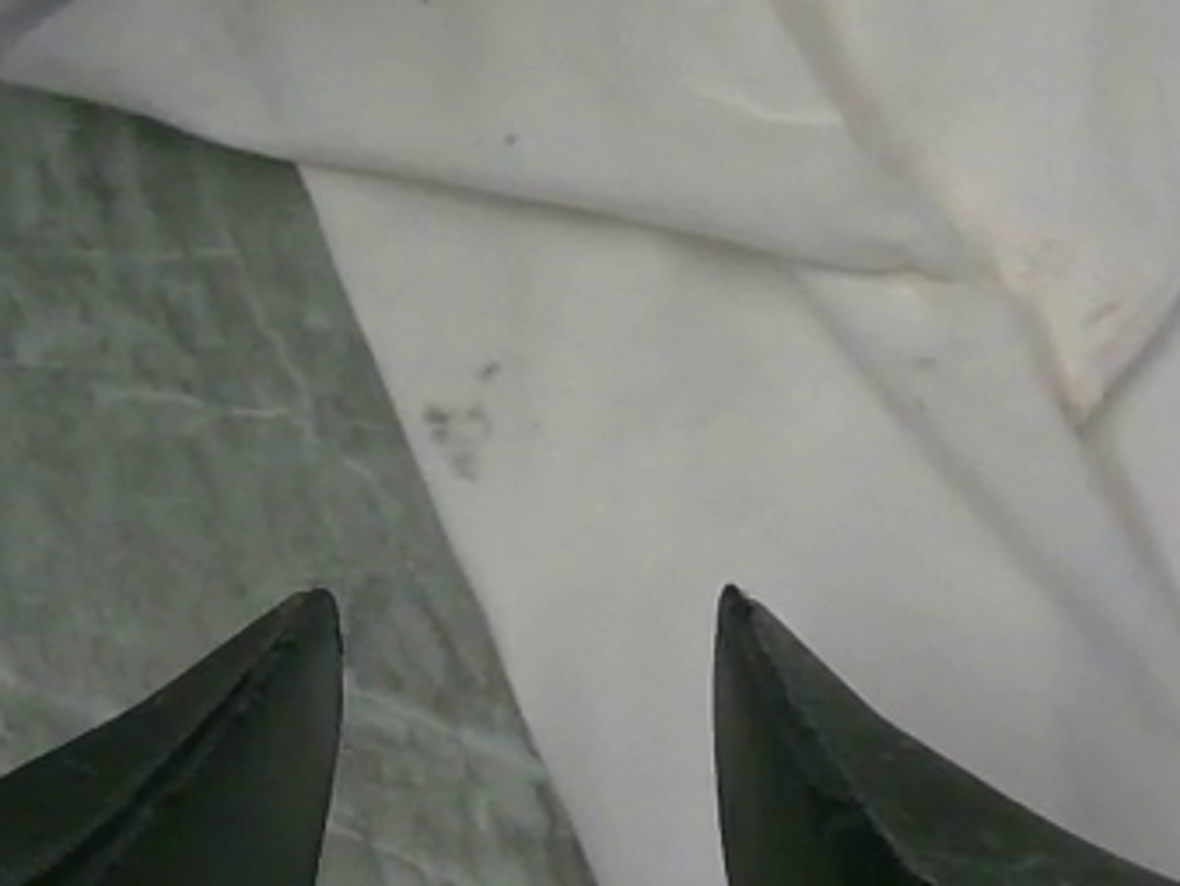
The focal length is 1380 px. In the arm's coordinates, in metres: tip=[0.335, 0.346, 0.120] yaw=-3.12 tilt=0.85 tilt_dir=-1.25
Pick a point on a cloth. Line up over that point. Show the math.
Cloth: pixel (975, 148)
Spot straight below the gripper: (714, 529)
Gap right in the picture ≈ 0.041 m
Gap up in the picture ≈ 0.062 m
Picture right, in the arm's axes = (cos(yaw), sin(yaw)) = (cos(-3.12), sin(-3.12)) = (-1.000, -0.022)
Picture up, in the arm's axes = (-sin(yaw), cos(yaw)) = (0.022, -1.000)
Move = gap right × picture right + gap up × picture up = 0.041 × (-1.000, -0.022) + 0.062 × (0.022, -1.000) = (-0.040, -0.063) m
New position = tip + move = (0.335, 0.346) + (-0.040, -0.063) = (0.295, 0.283) m
Length of the move = √((-0.040)² + (-0.063)²) = 0.075 m
Already lined up (within 0.02 m)? 0.075 ≥ 0.02, so no
